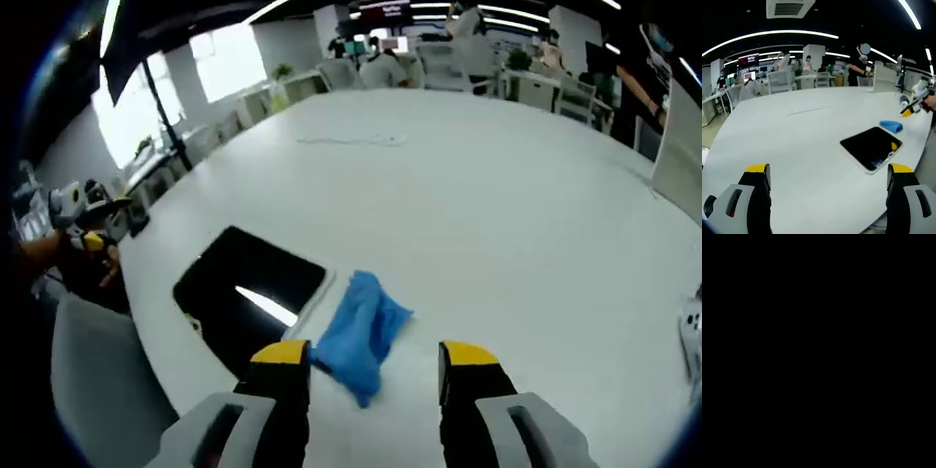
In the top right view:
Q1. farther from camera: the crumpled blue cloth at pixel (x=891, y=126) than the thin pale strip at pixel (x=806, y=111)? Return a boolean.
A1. false

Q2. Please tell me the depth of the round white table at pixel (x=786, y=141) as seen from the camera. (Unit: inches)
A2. 14.2 inches

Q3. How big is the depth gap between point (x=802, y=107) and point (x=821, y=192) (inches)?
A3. 18.7 inches

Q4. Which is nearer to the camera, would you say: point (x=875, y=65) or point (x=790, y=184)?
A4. point (x=790, y=184)

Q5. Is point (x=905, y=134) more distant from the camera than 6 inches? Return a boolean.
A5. true

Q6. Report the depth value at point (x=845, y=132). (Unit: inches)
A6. 16.2 inches

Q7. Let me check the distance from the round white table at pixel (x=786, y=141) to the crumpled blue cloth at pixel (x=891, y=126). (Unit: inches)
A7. 18.4 inches

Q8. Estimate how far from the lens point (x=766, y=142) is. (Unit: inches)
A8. 13.8 inches

